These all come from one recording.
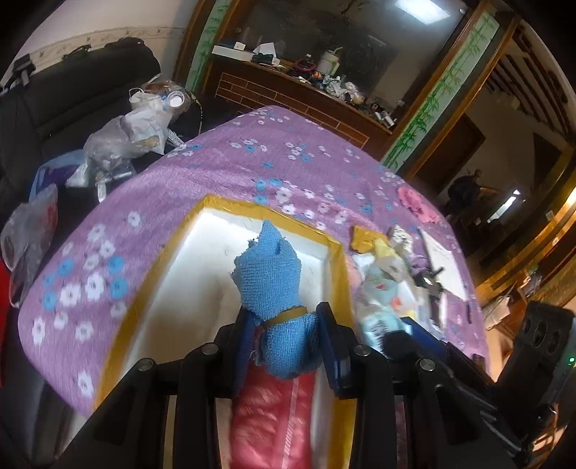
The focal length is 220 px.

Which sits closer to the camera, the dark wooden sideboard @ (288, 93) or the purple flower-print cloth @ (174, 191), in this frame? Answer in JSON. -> {"value": "purple flower-print cloth"}
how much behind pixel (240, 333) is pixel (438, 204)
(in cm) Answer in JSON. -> {"value_cm": 325.7}
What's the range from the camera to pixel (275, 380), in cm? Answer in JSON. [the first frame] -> {"value_cm": 16.0}
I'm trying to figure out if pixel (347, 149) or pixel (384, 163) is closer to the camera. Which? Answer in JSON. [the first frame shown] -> {"value": "pixel (347, 149)"}
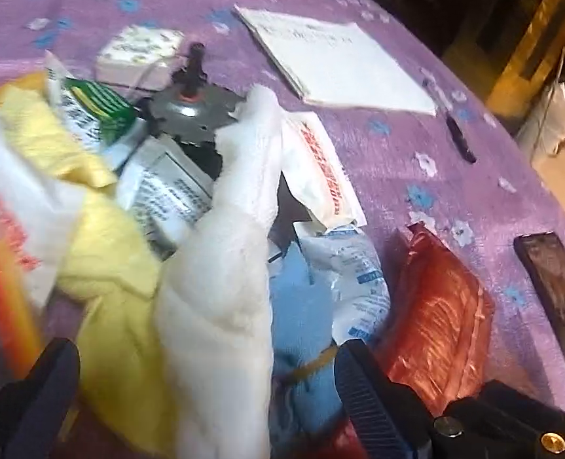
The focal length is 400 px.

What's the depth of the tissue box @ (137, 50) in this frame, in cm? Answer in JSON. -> {"value_cm": 26.5}
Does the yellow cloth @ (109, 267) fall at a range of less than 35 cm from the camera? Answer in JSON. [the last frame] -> {"value": true}
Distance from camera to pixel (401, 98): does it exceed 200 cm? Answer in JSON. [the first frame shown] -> {"value": false}
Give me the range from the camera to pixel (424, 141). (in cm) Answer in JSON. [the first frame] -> {"value_cm": 111.6}
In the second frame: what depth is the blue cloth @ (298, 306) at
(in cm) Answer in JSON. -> {"value_cm": 16.4}
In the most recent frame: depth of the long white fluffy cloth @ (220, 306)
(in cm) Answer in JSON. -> {"value_cm": 13.1}
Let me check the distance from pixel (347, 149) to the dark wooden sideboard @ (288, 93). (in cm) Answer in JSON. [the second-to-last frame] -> {"value_cm": 68.3}
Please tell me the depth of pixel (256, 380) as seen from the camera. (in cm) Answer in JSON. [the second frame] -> {"value_cm": 12.8}
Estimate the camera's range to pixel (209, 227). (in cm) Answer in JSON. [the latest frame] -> {"value_cm": 14.0}
